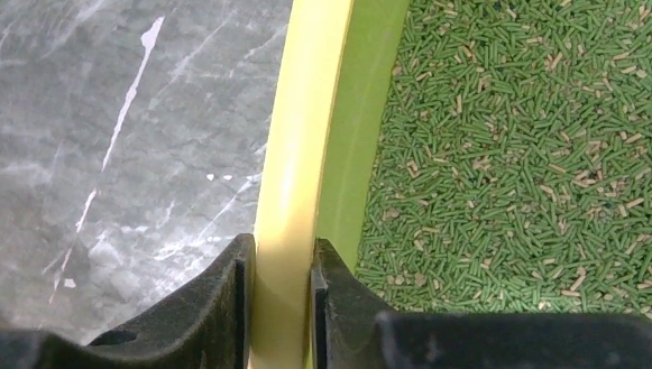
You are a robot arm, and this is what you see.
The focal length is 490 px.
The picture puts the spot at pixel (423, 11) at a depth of 22.1cm.
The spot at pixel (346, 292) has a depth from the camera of 9.7cm.
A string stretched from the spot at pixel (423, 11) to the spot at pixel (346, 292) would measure 16.4cm.
